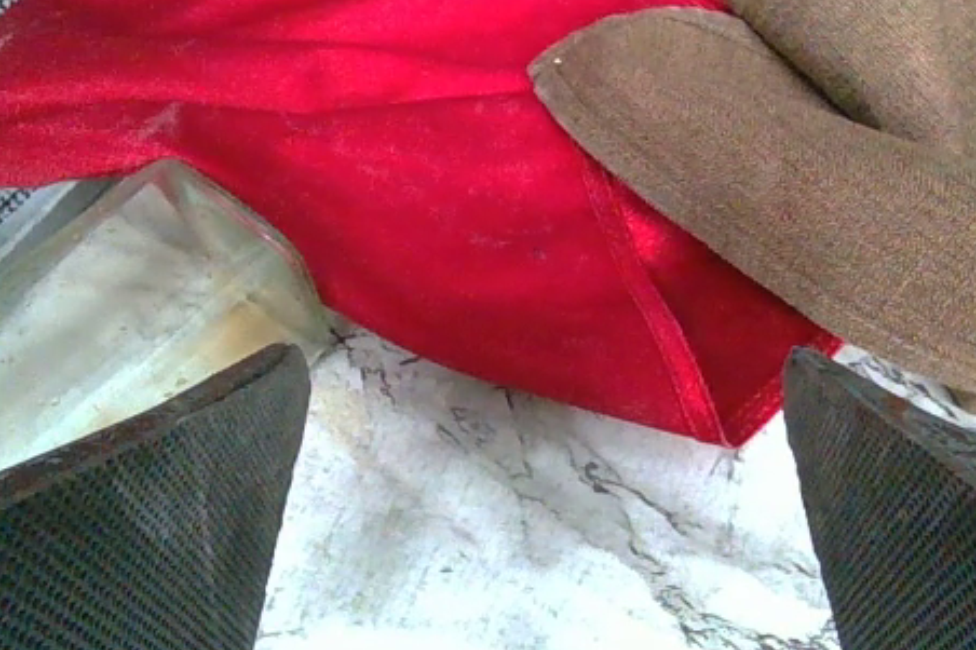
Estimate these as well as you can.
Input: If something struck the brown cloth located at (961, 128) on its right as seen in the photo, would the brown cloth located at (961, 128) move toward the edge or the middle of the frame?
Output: The middle
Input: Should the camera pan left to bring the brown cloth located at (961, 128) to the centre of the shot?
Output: No
